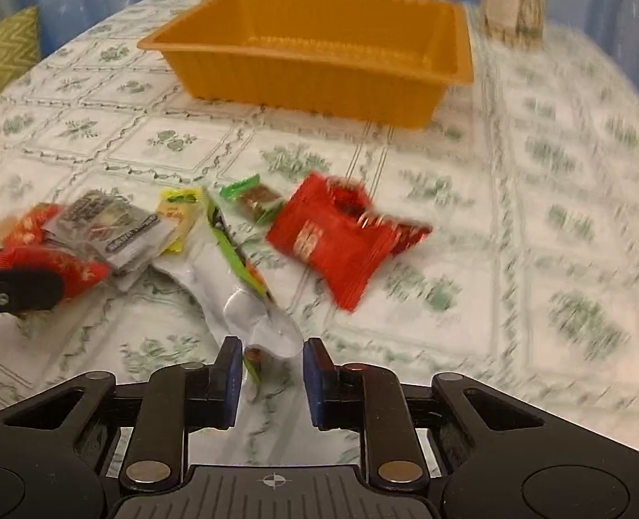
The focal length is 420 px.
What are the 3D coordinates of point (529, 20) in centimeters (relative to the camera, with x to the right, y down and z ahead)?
(29.9, -32.1, 47.4)

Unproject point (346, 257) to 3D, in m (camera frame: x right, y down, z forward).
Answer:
(0.013, -0.001, 0.206)

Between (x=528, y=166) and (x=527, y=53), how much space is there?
0.294 m

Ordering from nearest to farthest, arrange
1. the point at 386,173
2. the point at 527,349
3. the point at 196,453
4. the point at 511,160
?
the point at 196,453 < the point at 527,349 < the point at 386,173 < the point at 511,160

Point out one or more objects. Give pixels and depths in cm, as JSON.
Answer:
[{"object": "silver pouch", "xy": [252, 307], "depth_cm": 16.3}, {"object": "red bag", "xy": [333, 244], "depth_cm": 20.6}]

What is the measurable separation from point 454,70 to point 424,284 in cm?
17.4

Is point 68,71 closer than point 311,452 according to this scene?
No

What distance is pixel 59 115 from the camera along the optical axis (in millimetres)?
352

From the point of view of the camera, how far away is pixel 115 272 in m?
0.207

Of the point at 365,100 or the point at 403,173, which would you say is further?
the point at 365,100

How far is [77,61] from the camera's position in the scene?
45.3 cm

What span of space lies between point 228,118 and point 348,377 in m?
0.292

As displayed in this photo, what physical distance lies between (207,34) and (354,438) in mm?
397

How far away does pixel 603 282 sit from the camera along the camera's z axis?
225mm

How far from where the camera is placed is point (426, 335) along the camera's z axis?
0.662 feet

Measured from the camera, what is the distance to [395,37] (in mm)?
424

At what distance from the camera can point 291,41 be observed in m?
0.454

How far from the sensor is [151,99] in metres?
0.366
